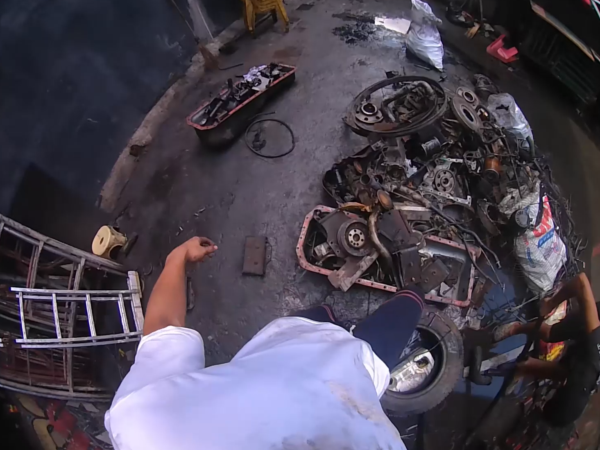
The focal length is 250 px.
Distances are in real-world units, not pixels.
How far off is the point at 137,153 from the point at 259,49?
1.783 meters

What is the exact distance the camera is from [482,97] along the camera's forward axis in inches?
71.88

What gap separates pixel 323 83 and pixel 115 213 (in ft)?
7.816

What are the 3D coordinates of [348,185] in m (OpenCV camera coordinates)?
(0.302, -0.245, 1.545)

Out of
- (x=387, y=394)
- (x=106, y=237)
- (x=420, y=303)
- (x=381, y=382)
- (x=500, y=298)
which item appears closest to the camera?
(x=381, y=382)

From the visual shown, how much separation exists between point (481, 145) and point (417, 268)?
1.288 metres

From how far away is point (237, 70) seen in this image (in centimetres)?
235.9

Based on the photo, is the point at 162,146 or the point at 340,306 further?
the point at 162,146

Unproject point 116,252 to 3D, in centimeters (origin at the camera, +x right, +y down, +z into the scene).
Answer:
(-162.4, 24.4, 178.1)

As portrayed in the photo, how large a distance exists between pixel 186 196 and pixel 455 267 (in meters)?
2.064

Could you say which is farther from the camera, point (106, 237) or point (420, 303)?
point (106, 237)

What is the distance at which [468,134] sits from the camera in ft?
4.931

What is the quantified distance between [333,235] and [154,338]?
109.0 cm

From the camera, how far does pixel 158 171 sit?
81.96 inches

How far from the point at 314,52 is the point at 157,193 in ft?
7.187

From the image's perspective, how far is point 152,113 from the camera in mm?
2238

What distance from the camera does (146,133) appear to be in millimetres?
2171

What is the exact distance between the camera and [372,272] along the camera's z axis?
4.415 feet

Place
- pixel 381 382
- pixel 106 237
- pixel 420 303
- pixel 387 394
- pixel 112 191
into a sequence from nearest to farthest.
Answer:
pixel 381 382, pixel 420 303, pixel 387 394, pixel 106 237, pixel 112 191

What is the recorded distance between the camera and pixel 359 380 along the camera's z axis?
1.006 feet

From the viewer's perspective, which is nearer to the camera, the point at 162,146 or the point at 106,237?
the point at 106,237

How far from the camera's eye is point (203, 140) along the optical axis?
73.88 inches

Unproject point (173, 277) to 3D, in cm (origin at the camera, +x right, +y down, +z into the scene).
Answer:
(-25.1, 10.4, 44.7)
